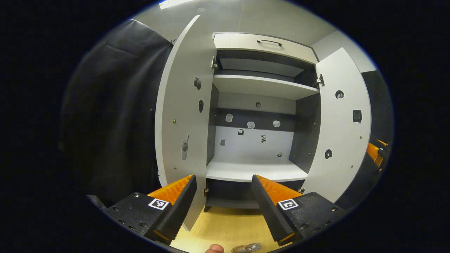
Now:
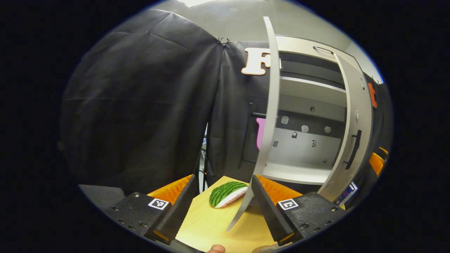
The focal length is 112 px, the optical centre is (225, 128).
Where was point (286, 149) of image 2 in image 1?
[234, 147]
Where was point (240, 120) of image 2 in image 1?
hidden
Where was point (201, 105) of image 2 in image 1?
[147, 110]
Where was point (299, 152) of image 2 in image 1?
[248, 149]
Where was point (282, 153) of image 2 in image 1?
[230, 151]
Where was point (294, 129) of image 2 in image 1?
[240, 126]
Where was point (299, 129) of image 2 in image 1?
[245, 126]
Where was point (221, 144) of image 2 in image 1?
hidden
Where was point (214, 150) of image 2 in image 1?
hidden
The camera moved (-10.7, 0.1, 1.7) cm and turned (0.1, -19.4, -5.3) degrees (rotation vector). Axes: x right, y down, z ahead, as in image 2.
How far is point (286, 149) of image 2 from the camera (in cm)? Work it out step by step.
Match in image 1: (234, 147)
Lens distortion: too large to triangulate
Depth: about 59.2 cm
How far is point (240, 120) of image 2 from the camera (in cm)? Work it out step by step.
Match in image 1: hidden, so can't triangulate
Depth: about 81.0 cm
